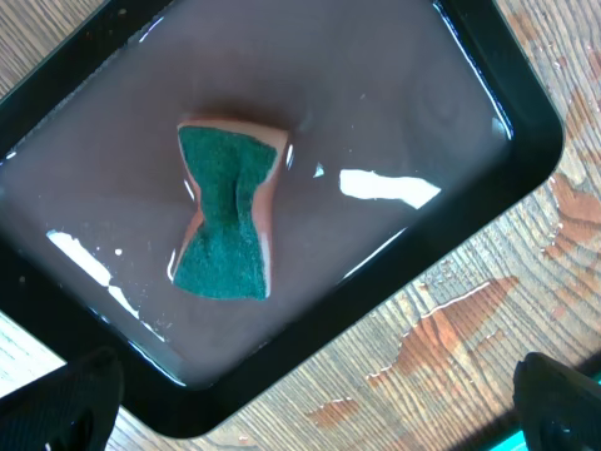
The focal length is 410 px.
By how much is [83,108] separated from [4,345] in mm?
157

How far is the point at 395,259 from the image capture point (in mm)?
232

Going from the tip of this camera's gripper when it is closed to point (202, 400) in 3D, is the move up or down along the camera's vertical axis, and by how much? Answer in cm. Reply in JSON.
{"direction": "down", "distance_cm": 7.5}

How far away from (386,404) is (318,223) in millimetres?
146

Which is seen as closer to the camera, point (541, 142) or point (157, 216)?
point (541, 142)

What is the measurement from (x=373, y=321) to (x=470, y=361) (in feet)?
0.262

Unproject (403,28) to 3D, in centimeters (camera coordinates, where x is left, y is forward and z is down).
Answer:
(-5.3, 20.7, -10.2)

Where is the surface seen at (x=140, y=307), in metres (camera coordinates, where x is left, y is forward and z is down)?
(0.095, 0.246, 0.049)

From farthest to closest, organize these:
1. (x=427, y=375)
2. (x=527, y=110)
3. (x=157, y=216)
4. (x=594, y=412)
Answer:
(x=427, y=375) > (x=157, y=216) > (x=527, y=110) > (x=594, y=412)

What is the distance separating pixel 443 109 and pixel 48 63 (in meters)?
0.189

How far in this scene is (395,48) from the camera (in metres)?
0.210

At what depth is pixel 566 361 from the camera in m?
0.285

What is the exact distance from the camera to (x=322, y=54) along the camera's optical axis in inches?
8.23

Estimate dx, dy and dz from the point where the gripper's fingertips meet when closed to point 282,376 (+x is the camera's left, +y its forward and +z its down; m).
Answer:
(0.013, 0.131, 0.050)

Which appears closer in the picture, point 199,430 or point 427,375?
point 199,430

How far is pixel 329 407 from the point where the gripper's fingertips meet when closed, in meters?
0.211

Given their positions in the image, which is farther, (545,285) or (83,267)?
(545,285)

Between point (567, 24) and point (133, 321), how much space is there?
11.88 inches

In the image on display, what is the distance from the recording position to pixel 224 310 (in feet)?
0.822

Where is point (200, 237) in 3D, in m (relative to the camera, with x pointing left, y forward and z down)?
(0.052, 0.216, 0.006)

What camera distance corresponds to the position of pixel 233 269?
0.220m

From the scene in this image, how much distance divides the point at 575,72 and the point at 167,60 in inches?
8.84

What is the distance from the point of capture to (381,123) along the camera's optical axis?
0.221 meters

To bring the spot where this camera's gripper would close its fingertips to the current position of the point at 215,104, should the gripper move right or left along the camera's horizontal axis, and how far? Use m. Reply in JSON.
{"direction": "left", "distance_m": 0.047}

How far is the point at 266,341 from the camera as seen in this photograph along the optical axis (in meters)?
0.259

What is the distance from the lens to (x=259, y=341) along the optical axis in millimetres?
259

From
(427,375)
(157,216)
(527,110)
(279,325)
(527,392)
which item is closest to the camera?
(527,392)
